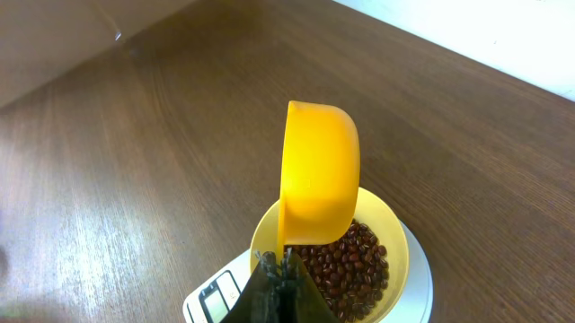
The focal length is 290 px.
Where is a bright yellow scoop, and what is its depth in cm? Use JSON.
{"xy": [320, 162], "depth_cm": 9.8}
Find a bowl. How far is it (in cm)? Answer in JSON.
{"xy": [374, 214], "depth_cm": 24.3}
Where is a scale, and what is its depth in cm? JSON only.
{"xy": [210, 301], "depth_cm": 28.4}
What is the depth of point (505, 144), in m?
0.324
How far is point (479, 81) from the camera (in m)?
0.387
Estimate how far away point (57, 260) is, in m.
0.385
